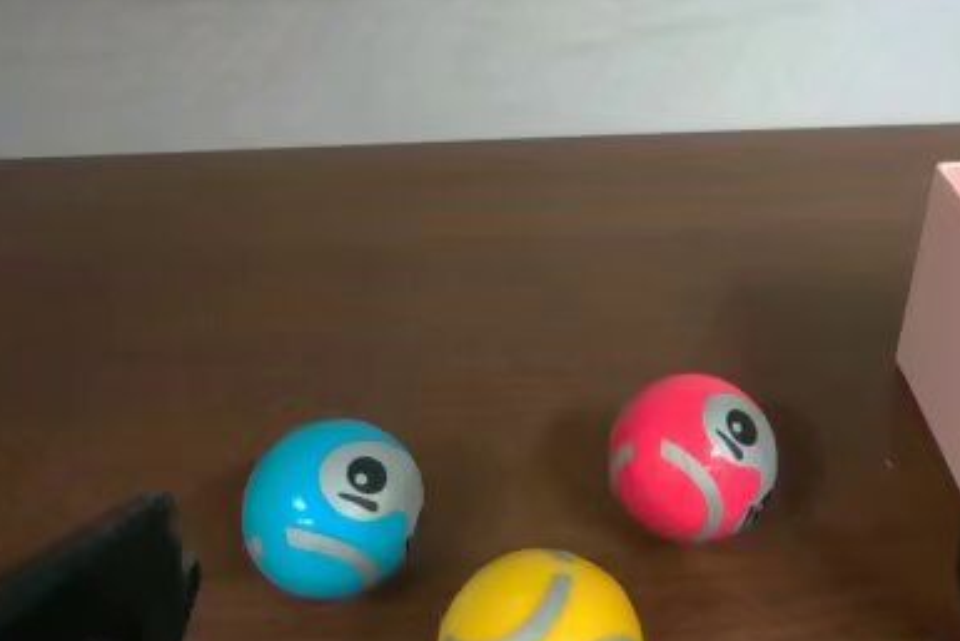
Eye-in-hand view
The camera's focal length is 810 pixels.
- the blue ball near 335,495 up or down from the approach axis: down
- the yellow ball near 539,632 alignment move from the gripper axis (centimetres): 1.1 left; 10.9 down
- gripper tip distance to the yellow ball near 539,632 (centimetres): 13.1
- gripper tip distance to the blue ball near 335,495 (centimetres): 17.9
